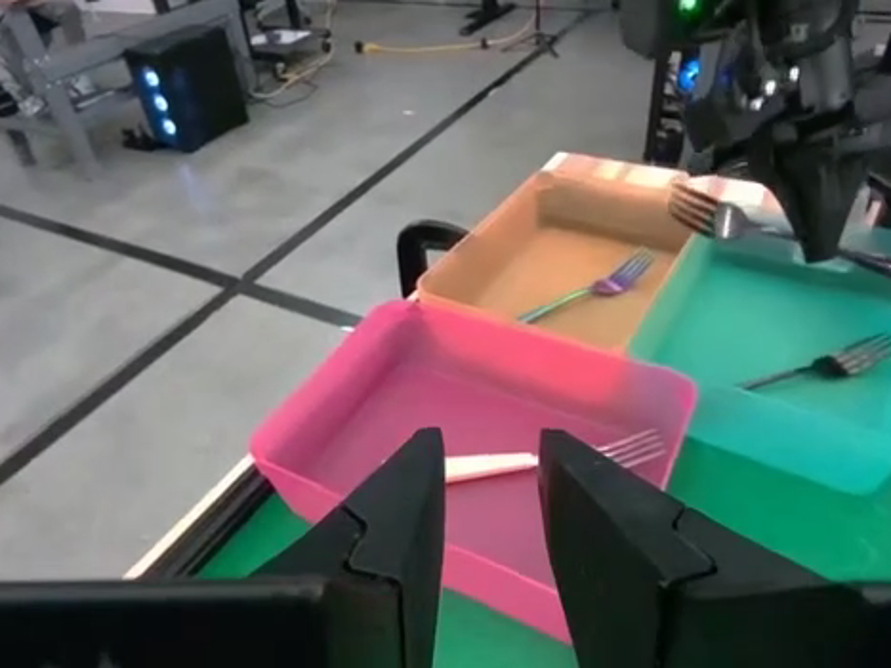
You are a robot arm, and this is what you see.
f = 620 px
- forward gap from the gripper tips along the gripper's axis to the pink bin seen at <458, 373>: 39.4 cm
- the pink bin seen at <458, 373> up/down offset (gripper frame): down by 14.4 cm
